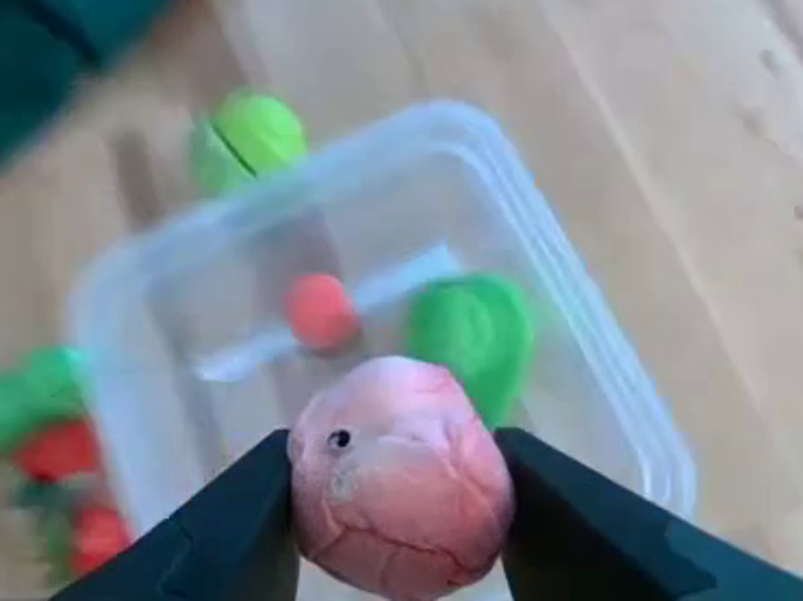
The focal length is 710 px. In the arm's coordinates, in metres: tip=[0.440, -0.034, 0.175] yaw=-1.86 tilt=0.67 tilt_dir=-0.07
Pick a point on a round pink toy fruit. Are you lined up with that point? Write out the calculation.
Round pink toy fruit: at (400, 504)
Going straight down, the gripper lands at: (406, 457)
Offset right in the picture ≈ 0.000 m
Offset up in the picture ≈ -0.008 m
Picture right, in the arm's axes = (cos(yaw), sin(yaw)) = (cos(-1.86), sin(-1.86)) = (-0.285, -0.958)
Picture up, in the arm's axes = (-sin(yaw), cos(yaw)) = (0.958, -0.285)
Move = offset right · picture right + offset up · picture up = 0.000 · (-0.285, -0.958) + (-0.008) · (0.958, -0.285) = (-0.008, 0.002) m
New position = tip + move = (0.440, -0.034) + (-0.008, 0.002) = (0.432, -0.032) m
Length of the move = √((-0.008)² + 0.002²) = 0.008 m
Lined up (within 0.02 m)? 0.008 < 0.02, so yes
